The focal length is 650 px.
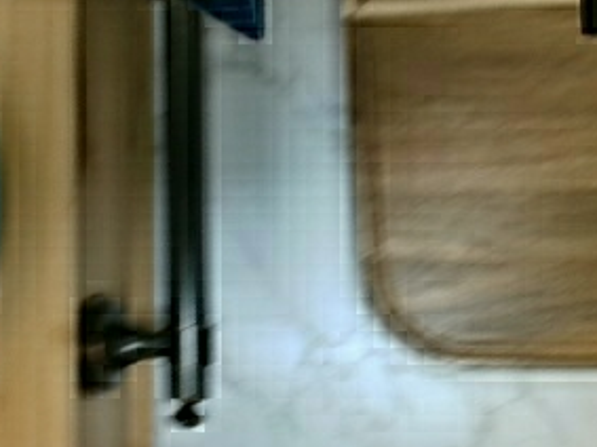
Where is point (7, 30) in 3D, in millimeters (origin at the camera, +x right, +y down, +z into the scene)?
(-136, -90, 302)

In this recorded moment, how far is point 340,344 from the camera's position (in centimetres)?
40.4

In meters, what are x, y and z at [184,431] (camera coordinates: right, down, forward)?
(-0.070, 0.128, 0.403)

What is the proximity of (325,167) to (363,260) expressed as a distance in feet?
0.216

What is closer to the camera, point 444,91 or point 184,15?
point 184,15

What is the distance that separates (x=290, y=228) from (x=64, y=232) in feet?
0.521

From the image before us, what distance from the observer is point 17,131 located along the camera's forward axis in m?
0.296

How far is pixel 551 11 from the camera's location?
39.8 cm

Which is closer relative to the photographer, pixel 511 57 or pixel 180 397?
pixel 180 397

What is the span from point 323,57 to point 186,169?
0.142m

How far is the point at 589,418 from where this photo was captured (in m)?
0.390

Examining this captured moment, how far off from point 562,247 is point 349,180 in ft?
0.433

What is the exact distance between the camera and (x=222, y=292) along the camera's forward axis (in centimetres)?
41.4

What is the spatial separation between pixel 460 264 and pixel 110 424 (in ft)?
0.706

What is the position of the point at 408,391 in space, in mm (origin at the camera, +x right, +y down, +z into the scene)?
(66, 101, 398)

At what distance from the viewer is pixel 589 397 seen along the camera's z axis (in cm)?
39.0

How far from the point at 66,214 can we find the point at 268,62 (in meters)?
0.189

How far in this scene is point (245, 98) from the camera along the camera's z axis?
1.396 ft

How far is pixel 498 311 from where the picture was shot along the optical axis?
38.4 cm

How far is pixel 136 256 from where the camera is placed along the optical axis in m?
0.391

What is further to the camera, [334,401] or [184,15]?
[334,401]
